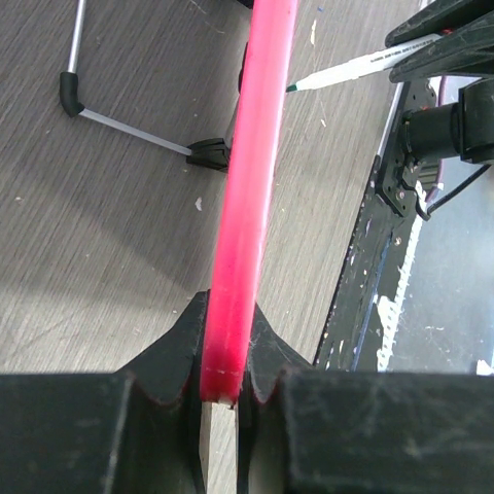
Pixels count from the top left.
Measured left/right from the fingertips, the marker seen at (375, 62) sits 0.077 m to the right.
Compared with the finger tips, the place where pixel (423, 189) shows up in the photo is higher.
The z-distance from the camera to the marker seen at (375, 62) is 0.224 m.
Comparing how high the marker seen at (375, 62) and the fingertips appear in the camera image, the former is higher.
